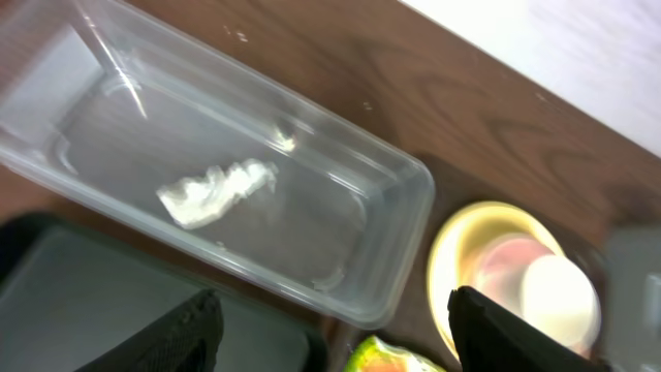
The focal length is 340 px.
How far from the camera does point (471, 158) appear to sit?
41.1 centimetres

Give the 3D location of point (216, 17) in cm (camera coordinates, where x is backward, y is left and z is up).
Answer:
(-37.2, 13.0, 18.9)

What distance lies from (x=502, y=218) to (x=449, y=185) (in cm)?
7.0

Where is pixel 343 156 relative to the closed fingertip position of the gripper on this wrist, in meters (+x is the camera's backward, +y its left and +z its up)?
(-0.217, -0.011, 0.062)

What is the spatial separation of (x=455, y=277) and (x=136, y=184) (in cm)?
32.9

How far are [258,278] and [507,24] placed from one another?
16.28 inches

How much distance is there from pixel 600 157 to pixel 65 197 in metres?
0.637

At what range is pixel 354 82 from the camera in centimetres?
39.7

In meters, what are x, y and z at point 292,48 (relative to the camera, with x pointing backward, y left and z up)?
(-0.387, 0.047, 0.160)

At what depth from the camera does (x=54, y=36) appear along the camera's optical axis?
0.247 metres

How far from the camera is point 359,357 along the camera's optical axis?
30.7 cm

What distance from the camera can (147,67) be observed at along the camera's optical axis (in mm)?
328

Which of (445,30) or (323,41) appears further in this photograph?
(445,30)

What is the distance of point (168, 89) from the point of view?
13.13 inches

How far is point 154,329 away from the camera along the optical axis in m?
0.069

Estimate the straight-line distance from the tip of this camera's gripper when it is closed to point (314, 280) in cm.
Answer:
23.5

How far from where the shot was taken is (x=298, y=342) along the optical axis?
0.308 m

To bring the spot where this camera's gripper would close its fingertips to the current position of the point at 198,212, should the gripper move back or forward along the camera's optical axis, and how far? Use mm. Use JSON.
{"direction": "forward", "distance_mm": 198}

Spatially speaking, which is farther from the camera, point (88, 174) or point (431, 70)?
point (431, 70)

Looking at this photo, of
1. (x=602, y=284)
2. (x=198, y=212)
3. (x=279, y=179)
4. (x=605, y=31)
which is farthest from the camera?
(x=602, y=284)

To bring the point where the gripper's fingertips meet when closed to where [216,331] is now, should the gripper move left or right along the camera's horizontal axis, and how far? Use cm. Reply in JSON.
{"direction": "left", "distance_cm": 3.2}

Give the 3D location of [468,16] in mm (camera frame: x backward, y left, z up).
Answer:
(-421, -171, 216)

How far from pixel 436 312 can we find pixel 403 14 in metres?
0.369

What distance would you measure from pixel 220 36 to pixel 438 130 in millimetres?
274

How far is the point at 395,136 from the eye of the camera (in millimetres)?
391

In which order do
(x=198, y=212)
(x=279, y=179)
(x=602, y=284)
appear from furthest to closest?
(x=602, y=284) → (x=279, y=179) → (x=198, y=212)

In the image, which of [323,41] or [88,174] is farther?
[323,41]
